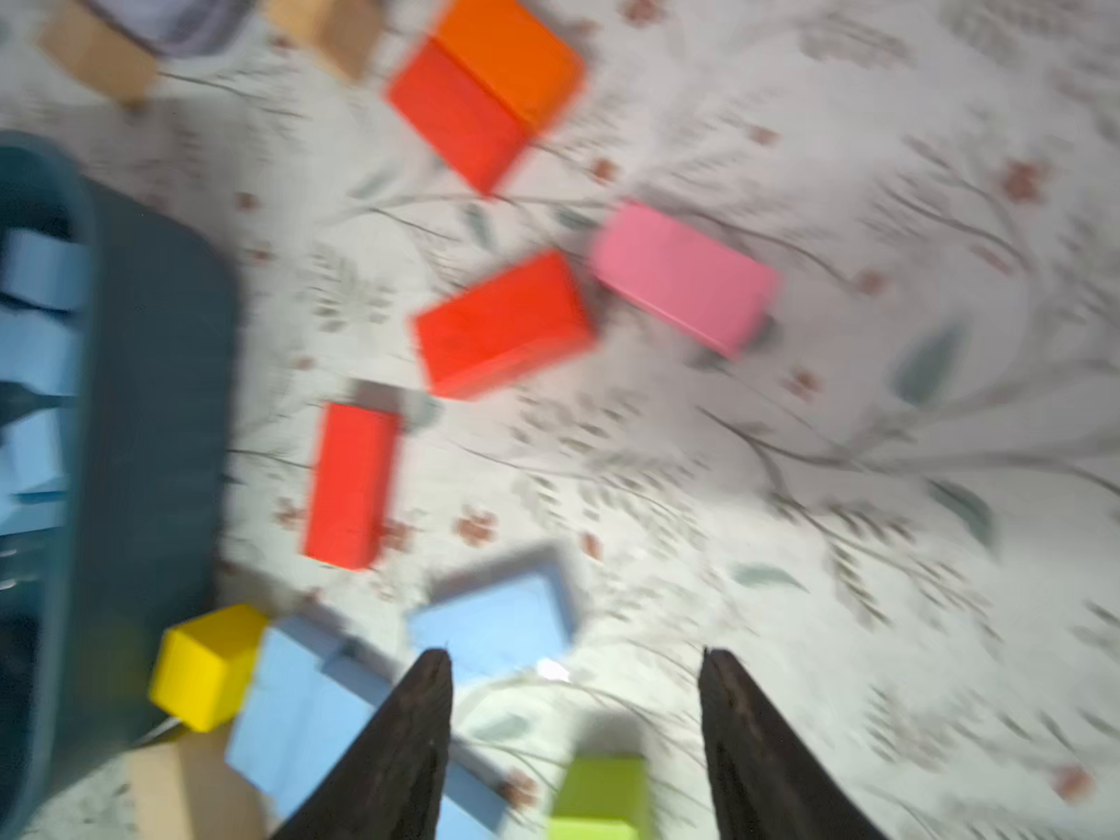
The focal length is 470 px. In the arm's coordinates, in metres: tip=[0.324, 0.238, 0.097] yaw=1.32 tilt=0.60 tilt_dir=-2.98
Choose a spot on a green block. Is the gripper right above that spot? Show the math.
Green block: at (603, 797)
Going straight down, the gripper lands at: (638, 576)
Offset right in the picture ≈ -0.010 m
Offset up in the picture ≈ -0.063 m
Picture right, in the arm's axes = (cos(yaw), sin(yaw)) = (cos(1.32), sin(1.32)) = (0.248, 0.969)
Picture up, in the arm's axes = (-sin(yaw), cos(yaw)) = (-0.969, 0.248)
Move = offset right × picture right + offset up × picture up = -0.010 × (0.248, 0.969) + (-0.063) × (-0.969, 0.248) = (0.059, -0.025) m
New position = tip + move = (0.324, 0.238) + (0.059, -0.025) = (0.383, 0.213) m
Distance to move = √(0.059² + (-0.025)²) = 0.064 m
Lined up (within 0.02 m)? 0.064 ≥ 0.02, so no
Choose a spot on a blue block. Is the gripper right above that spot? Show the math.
Blue block: at (43, 269)
Going straight down, the gripper lands at: (638, 576)
Offset right in the picture ≈ -0.260 m
Offset up in the picture ≈ 0.118 m
Picture right, in the arm's axes = (cos(yaw), sin(yaw)) = (cos(1.32), sin(1.32)) = (0.248, 0.969)
Picture up, in the arm's axes = (-sin(yaw), cos(yaw)) = (-0.969, 0.248)
Move = offset right × picture right + offset up × picture up = -0.260 × (0.248, 0.969) + 0.118 × (-0.969, 0.248) = (-0.179, -0.223) m
New position = tip + move = (0.324, 0.238) + (-0.179, -0.223) = (0.145, 0.015) m
Distance to move = √((-0.179)² + (-0.223)²) = 0.286 m
Lined up (within 0.02 m)? 0.286 ≥ 0.02, so no
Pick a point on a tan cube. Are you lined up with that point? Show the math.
Tan cube: at (85, 45)
Going straight down, the gripper lands at: (638, 576)
Offset right in the picture ≈ -0.251 m
Offset up in the picture ≈ 0.219 m
Picture right, in the arm's axes = (cos(yaw), sin(yaw)) = (cos(1.32), sin(1.32)) = (0.248, 0.969)
Picture up, in the arm's axes = (-sin(yaw), cos(yaw)) = (-0.969, 0.248)
Move = offset right × picture right + offset up × picture up = -0.251 × (0.248, 0.969) + 0.219 × (-0.969, 0.248) = (-0.274, -0.189) m
New position = tip + move = (0.324, 0.238) + (-0.274, -0.189) = (0.050, 0.049) m
Distance to move = √((-0.274)² + (-0.189)²) = 0.333 m
Lined up (within 0.02 m)? 0.333 ≥ 0.02, so no
